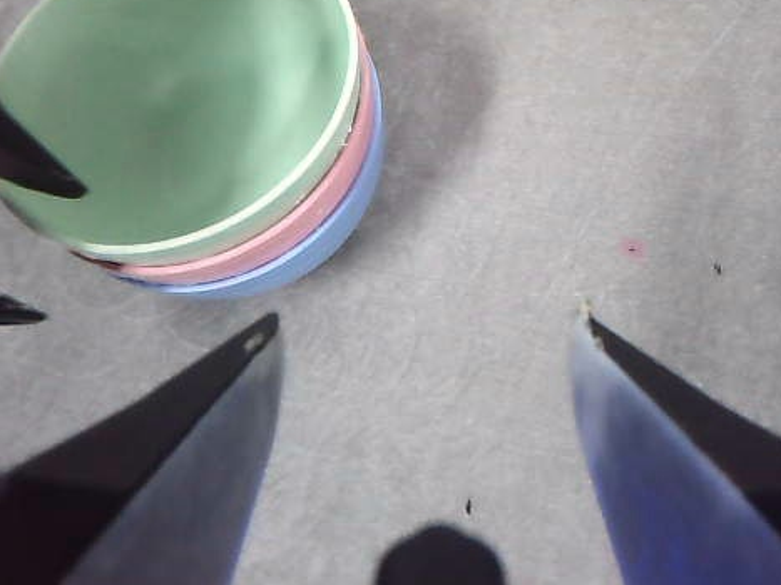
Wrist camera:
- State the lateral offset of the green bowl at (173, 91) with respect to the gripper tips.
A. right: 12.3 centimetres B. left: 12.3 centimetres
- B. left: 12.3 centimetres
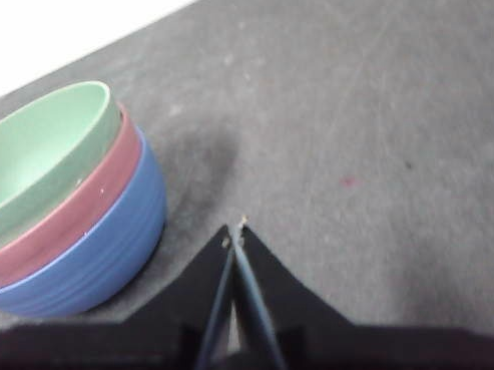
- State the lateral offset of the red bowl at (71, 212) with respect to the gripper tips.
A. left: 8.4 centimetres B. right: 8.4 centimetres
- A. left: 8.4 centimetres
